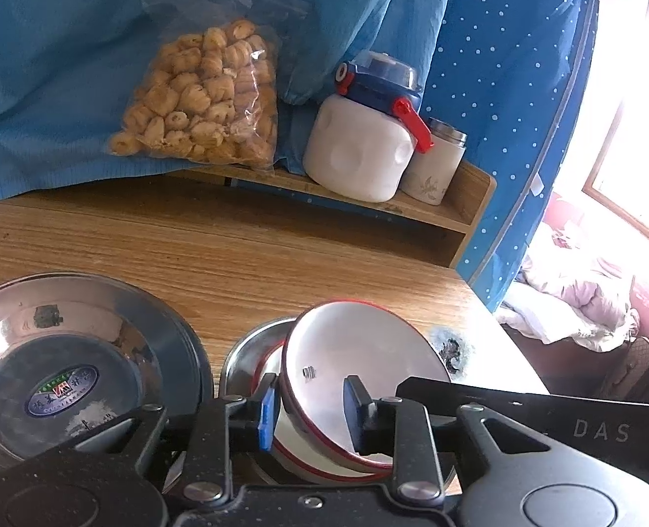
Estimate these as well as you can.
[INFO] the point at (388, 227) depth (from camera): 0.557 meters.
[INFO] true distance the point at (213, 340) to the point at (122, 337): 0.067 meters.
[INFO] depth of the point at (157, 375): 0.180 meters.
[INFO] the point at (213, 340) distance to camera: 0.245 meters.
[INFO] range the point at (162, 385) to the point at (591, 160): 3.115 meters.
